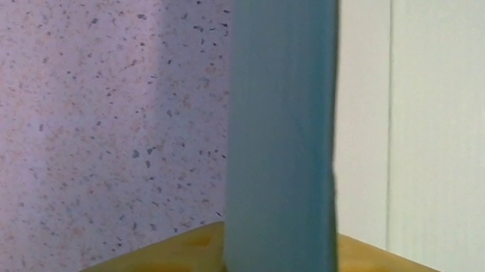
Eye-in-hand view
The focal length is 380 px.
- Is the separation between the paper box @ column 451, row 126 and the tool tip below 6 cm? Yes or no?
- No.
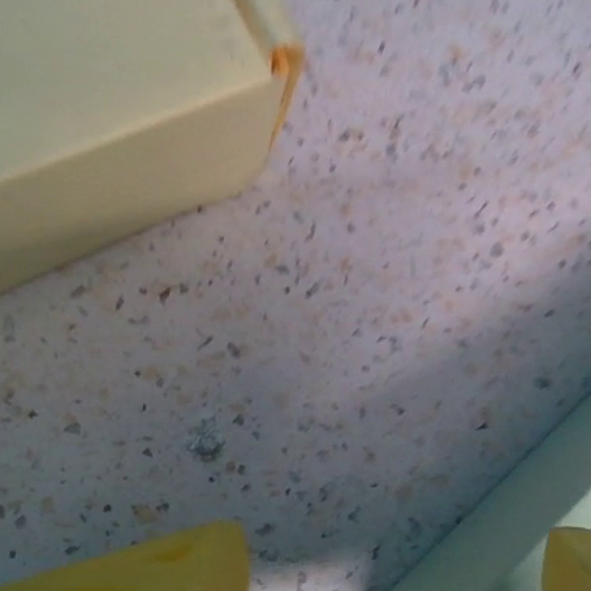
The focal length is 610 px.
- Is the separation between the tan box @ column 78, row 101 and the tool tip below 4.1 cm? Yes or no?
- No.
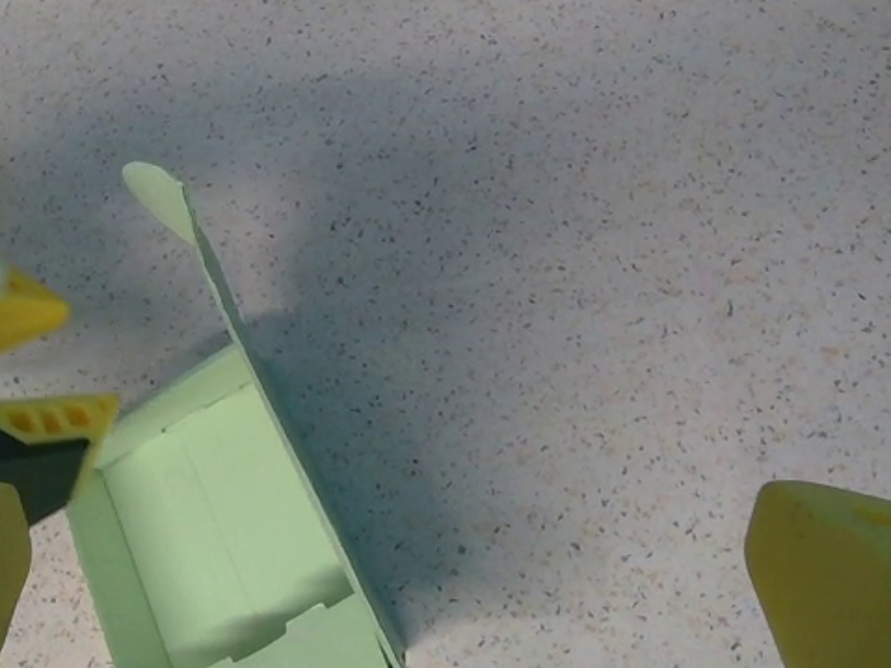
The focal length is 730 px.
- Is the separation between the green box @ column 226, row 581 and the tool tip below 60 cm? Yes or no?
- Yes.
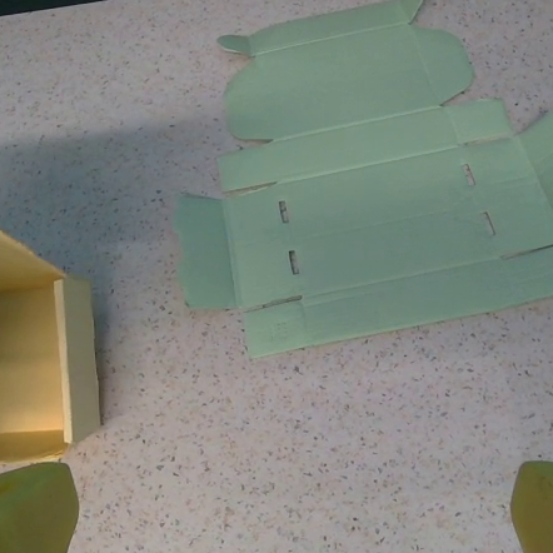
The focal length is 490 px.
- Is the separation between the pale-green die-cut paper sheet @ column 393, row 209 and the tool tip below 39 cm? Yes or no?
- Yes.
